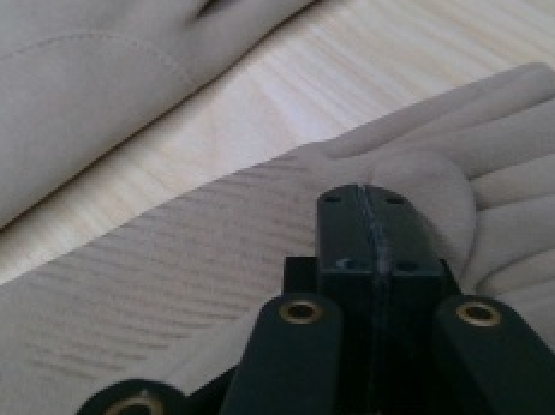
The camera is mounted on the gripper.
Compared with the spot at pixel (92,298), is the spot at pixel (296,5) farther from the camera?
yes
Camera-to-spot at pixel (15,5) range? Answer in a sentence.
The camera sees the spot at pixel (15,5) at a depth of 14.6 cm.
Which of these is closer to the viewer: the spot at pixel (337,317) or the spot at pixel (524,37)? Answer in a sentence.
Between the spot at pixel (337,317) and the spot at pixel (524,37), the one that comes first in depth is the spot at pixel (337,317).
